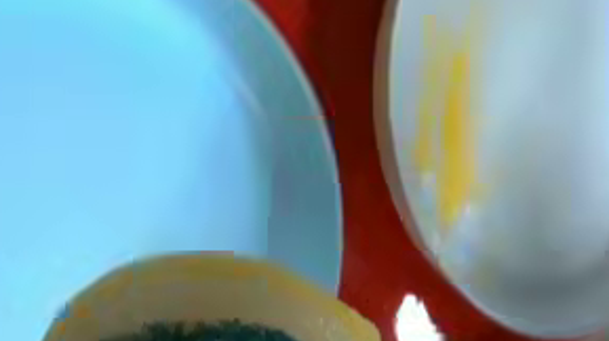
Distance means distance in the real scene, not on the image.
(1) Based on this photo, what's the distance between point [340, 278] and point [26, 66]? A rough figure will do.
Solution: distance from point [340, 278] to point [26, 66] is roughly 13cm
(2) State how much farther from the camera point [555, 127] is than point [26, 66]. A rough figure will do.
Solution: Point [555, 127] is more remote from the camera than point [26, 66] by 11cm.
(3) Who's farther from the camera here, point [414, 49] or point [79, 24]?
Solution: Seen from the camera, of point [414, 49] and point [79, 24] the further one is point [414, 49].
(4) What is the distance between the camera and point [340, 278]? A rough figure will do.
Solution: The scene depth at point [340, 278] is 25cm.
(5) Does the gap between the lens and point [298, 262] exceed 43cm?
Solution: no
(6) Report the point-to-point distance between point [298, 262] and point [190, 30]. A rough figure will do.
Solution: The segment joining point [298, 262] and point [190, 30] has a length of 8cm.
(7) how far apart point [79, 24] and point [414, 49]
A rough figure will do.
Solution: As the crow flies, point [79, 24] to point [414, 49] is 12cm.
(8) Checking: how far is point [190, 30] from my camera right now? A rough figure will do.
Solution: The camera sees point [190, 30] at a depth of 21cm.
